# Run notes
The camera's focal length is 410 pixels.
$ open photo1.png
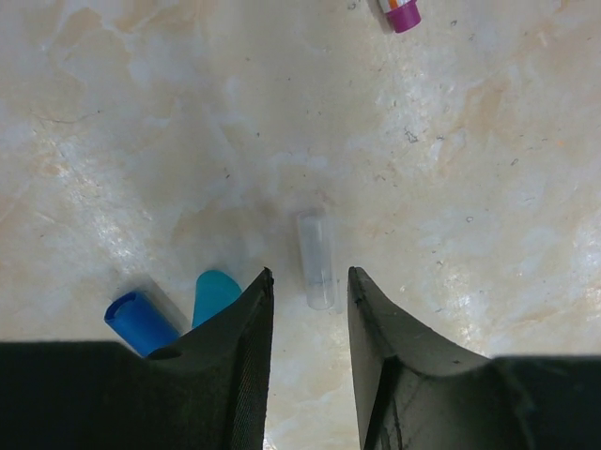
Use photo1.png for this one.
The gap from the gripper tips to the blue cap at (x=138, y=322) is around 67mm.
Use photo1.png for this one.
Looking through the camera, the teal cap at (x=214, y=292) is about 151mm away.
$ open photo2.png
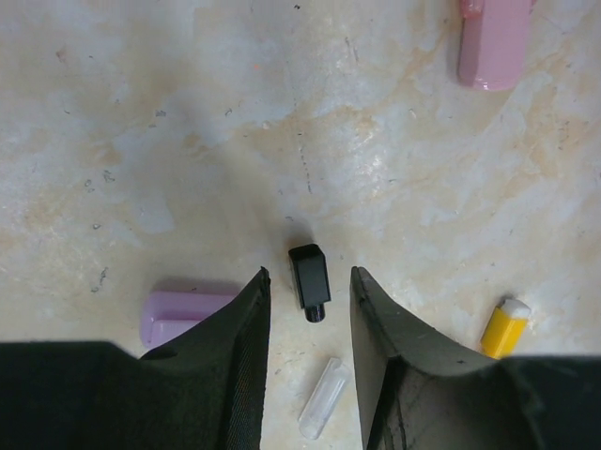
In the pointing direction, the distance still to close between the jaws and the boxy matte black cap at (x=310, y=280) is 7mm.
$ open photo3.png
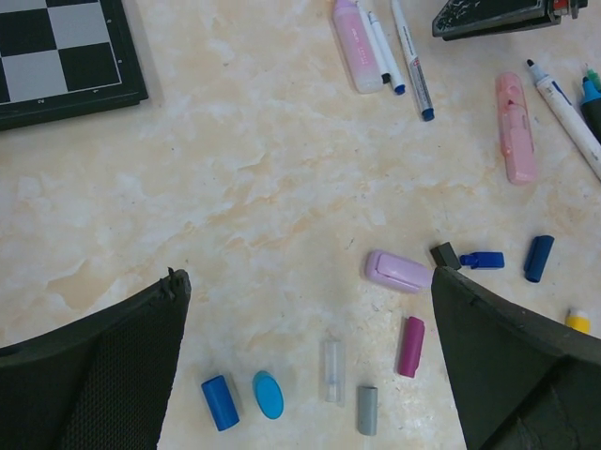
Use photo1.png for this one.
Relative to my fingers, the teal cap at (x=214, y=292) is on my left.
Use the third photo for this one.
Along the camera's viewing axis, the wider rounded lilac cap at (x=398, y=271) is 295mm out.
